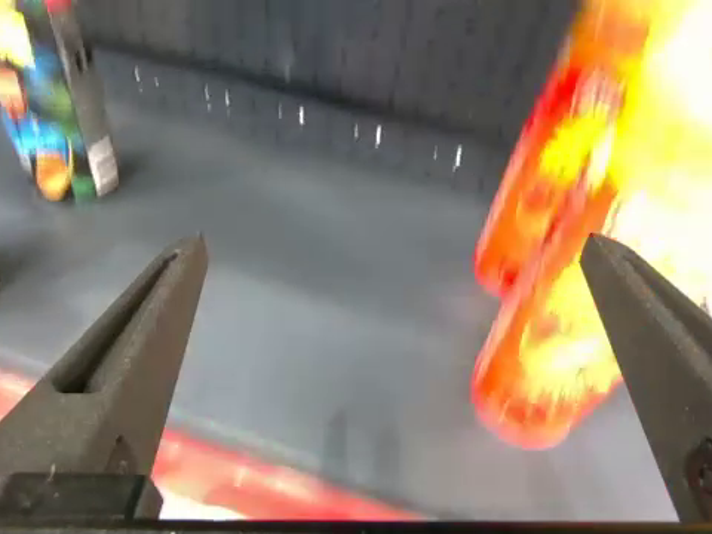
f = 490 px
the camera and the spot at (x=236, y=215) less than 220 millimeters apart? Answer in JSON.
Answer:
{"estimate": false}
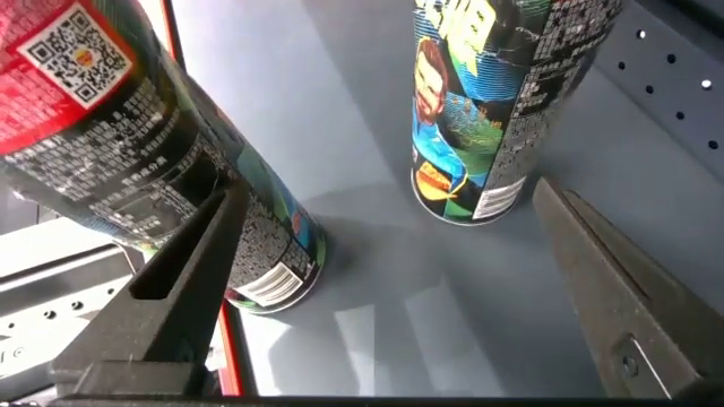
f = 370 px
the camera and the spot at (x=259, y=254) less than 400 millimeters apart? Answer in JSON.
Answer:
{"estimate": true}
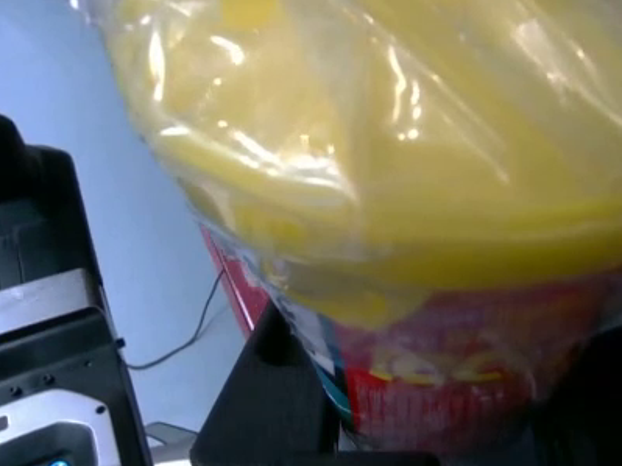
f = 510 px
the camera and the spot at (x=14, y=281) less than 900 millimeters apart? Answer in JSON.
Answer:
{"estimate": true}
